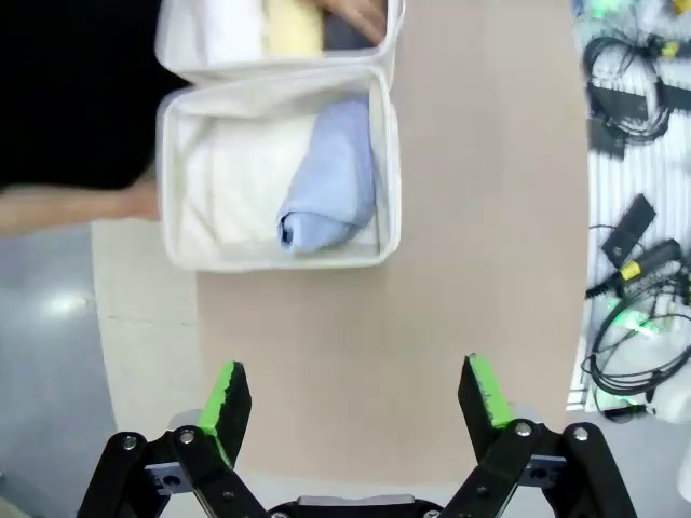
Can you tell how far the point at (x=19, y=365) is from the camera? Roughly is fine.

1.78 metres

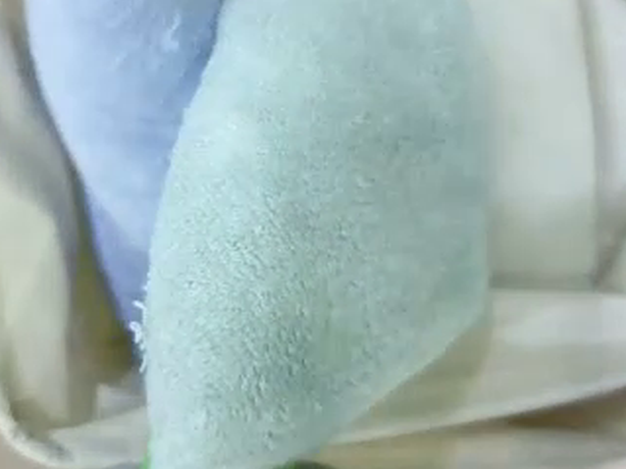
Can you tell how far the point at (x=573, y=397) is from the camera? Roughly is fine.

0.24 metres

